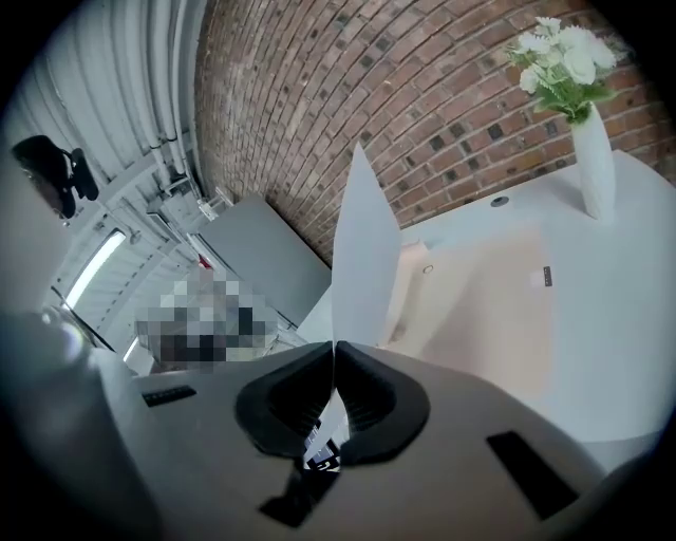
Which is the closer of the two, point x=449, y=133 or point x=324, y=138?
Point x=449, y=133.
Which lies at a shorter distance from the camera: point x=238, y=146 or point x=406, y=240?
Point x=406, y=240.
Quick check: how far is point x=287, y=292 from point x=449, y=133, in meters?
1.108 meters.
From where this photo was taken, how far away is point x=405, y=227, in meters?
0.700 meters.
